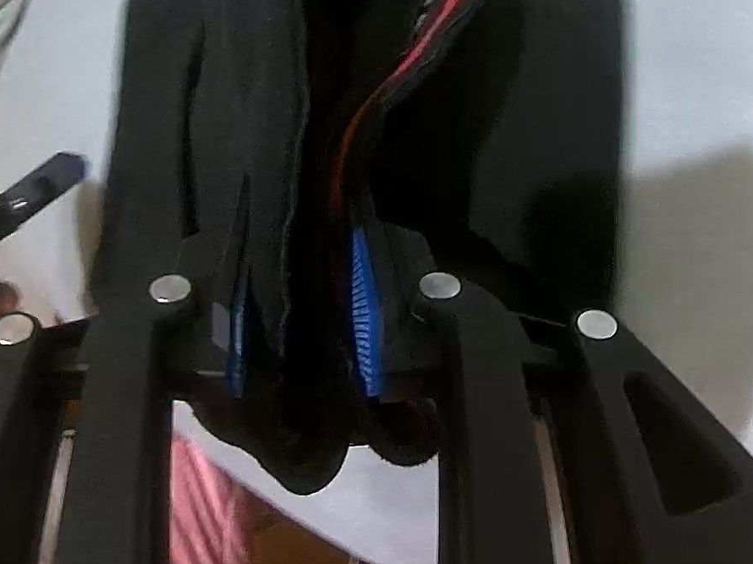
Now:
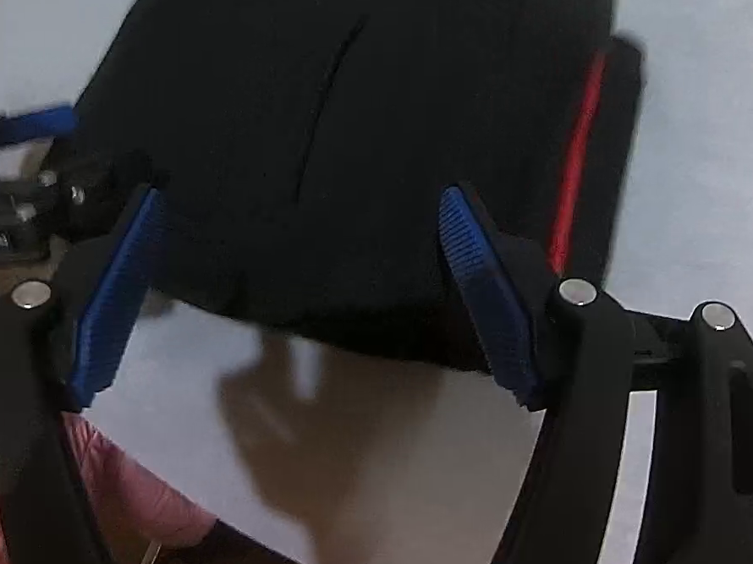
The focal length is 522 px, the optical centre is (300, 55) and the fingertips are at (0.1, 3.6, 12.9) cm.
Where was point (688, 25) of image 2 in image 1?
out of view
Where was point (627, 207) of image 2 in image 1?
[635, 181]
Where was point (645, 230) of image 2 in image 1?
[670, 208]
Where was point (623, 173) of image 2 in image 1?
[622, 142]
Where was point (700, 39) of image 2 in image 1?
out of view
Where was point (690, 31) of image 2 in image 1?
out of view
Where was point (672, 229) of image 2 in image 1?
[712, 202]
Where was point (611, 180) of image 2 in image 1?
[602, 150]
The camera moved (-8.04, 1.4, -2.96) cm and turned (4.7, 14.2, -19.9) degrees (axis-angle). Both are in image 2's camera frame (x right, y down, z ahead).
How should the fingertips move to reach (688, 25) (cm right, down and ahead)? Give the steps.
Same point in image 1: out of view, so can't triangulate
Estimated depth ≈ 20.1 cm
Right of the camera ≈ 18.8 cm
Down from the camera ≈ -1.4 cm
Offset = (right, down, depth) - fingertips = (18.8, -1.4, 20.1) - (0.1, 3.6, 12.9) = (18.7, -5.0, 7.2) cm
If I closed now, would that point be between the fingertips? no
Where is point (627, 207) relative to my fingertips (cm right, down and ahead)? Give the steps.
Same point in image 1: (635, 181)
Lens distortion: too large to triangulate
Estimated depth ≈ 17.9 cm
Right of the camera ≈ 13.6 cm
Down from the camera ≈ 6.3 cm
Offset = (right, down, depth) - fingertips = (13.6, 6.3, 17.9) - (0.1, 3.6, 12.9) = (13.5, 2.7, 5.0) cm
If I closed now, would that point be between the fingertips? no
